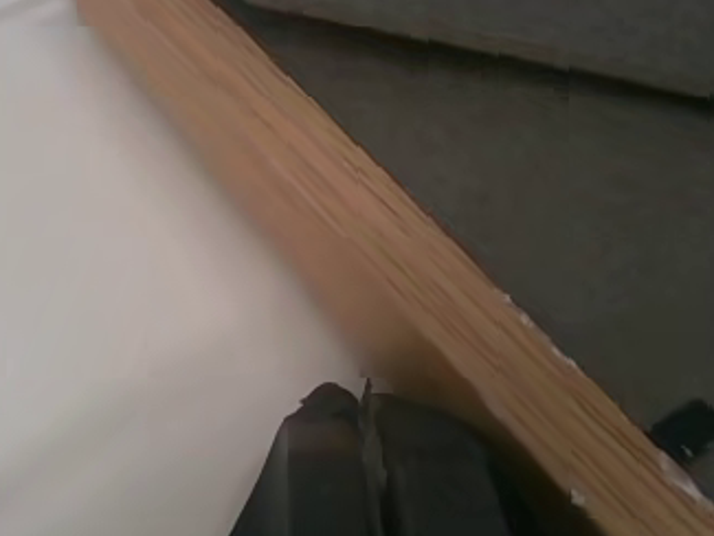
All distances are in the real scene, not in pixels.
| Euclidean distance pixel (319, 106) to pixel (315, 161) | 14 mm. |
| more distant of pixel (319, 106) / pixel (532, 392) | Pixel (319, 106). |
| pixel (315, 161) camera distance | 99 mm. |
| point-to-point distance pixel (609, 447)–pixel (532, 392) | 8 mm. |
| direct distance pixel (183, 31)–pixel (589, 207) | 55 mm. |
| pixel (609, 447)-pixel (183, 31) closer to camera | Pixel (609, 447). |
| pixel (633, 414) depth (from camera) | 91 mm. |
